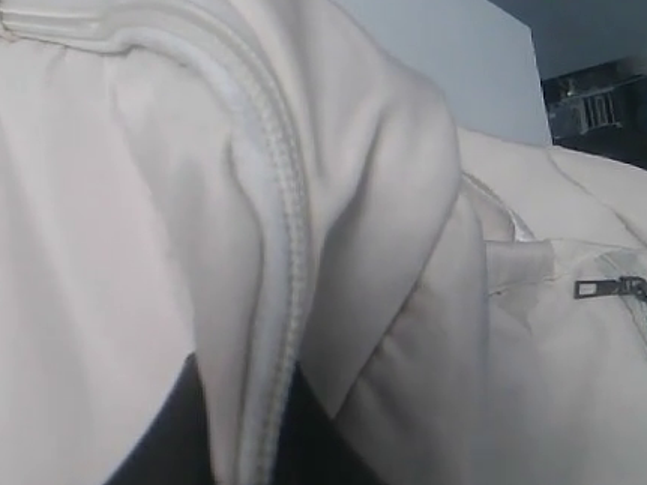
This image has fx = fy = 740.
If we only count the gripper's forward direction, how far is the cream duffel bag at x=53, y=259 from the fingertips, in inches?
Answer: Roughly 3.9 inches ahead of the tips.
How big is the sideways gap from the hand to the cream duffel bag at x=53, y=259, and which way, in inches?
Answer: Around 2.1 inches left.
